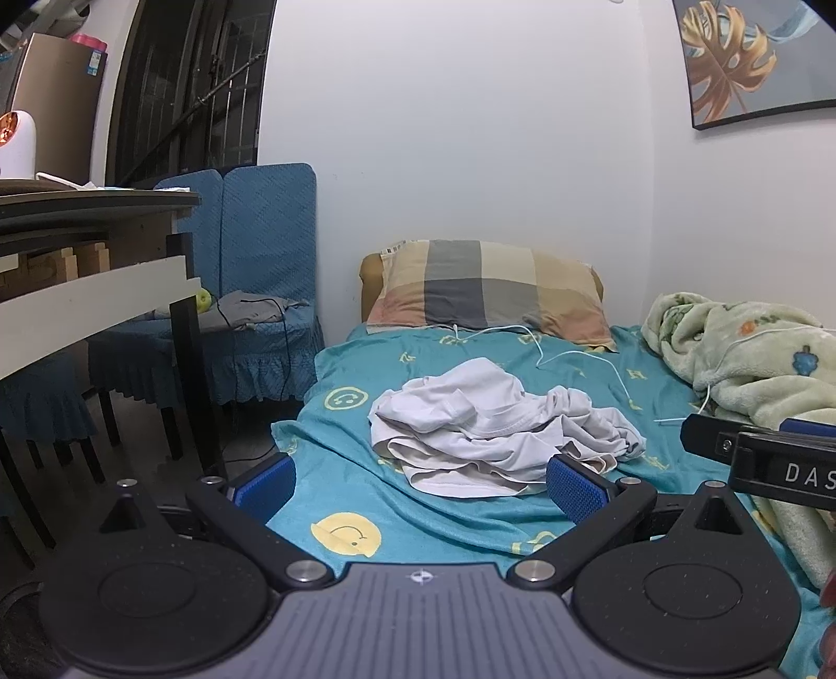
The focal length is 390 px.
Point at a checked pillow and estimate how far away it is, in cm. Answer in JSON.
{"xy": [485, 292], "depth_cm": 113.7}
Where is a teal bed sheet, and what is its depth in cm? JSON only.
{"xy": [449, 528], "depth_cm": 36.1}
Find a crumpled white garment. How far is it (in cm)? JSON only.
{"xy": [497, 433], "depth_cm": 45.2}
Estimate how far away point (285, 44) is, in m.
1.094
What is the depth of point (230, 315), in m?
1.016
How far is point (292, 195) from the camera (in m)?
1.287
